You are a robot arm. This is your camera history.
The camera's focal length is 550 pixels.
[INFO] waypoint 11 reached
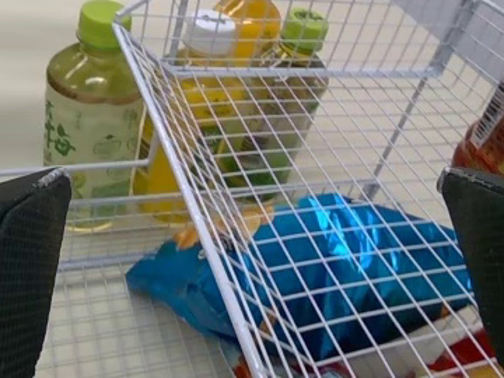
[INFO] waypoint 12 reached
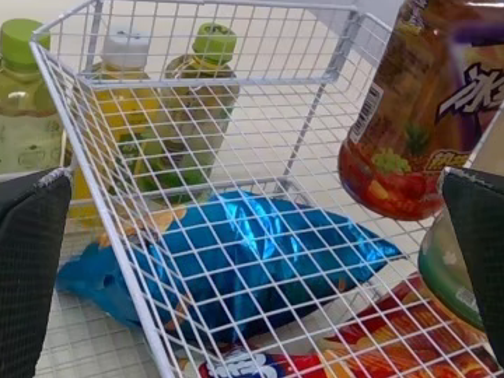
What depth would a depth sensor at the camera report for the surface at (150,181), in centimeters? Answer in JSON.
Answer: {"result_cm": 39.4}
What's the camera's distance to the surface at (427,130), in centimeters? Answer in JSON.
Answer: {"result_cm": 23.6}
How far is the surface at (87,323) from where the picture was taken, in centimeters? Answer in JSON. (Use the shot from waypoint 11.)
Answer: {"result_cm": 31.3}
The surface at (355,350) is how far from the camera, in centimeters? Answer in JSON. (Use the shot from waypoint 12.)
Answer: {"result_cm": 27.3}
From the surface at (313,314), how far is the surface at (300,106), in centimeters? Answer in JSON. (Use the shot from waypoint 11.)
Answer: {"result_cm": 15.9}
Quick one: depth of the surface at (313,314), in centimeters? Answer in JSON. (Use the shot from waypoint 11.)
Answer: {"result_cm": 25.5}
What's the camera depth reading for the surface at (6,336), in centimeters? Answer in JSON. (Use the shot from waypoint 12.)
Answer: {"result_cm": 7.2}
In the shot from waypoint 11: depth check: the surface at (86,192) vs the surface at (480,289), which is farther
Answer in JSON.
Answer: {"result": "surface at (86,192)"}
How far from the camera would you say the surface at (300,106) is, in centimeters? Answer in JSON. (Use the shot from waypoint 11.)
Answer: {"result_cm": 36.9}
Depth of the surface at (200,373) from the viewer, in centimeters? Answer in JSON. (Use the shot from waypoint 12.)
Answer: {"result_cm": 26.9}
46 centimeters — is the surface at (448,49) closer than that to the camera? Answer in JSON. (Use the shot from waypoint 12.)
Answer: {"result": true}
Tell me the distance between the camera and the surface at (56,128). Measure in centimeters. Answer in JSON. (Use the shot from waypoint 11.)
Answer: {"result_cm": 31.1}
